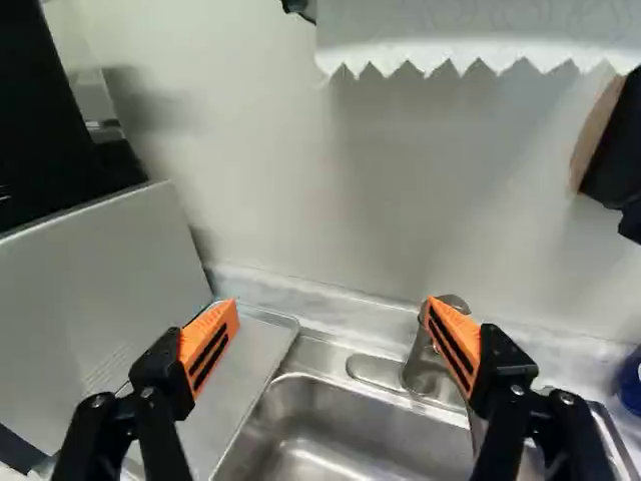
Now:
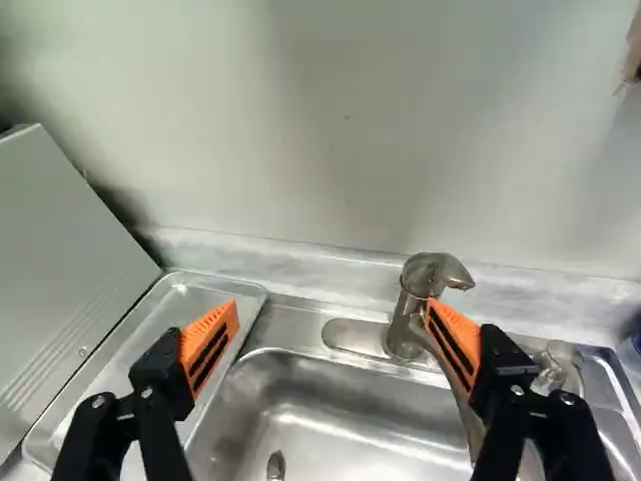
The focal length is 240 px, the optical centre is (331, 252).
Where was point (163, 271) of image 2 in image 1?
[214, 299]
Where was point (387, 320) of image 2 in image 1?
[404, 359]
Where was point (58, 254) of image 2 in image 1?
[154, 272]
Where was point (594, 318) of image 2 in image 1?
[581, 372]
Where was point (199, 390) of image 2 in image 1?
on the gripper
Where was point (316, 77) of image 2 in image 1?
[368, 175]
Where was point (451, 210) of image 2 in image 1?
[458, 270]
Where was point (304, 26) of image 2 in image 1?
[365, 148]
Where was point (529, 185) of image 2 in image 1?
[515, 256]
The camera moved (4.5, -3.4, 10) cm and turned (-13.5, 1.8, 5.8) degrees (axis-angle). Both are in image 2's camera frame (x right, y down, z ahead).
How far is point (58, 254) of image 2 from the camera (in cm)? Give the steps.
Same point in image 1: (154, 272)
Lens distortion: too large to triangulate
Estimated depth ≈ 32.6 cm
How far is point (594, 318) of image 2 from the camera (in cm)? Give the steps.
Same point in image 1: (581, 372)
Lens distortion: too large to triangulate
Estimated depth ≈ 34.7 cm
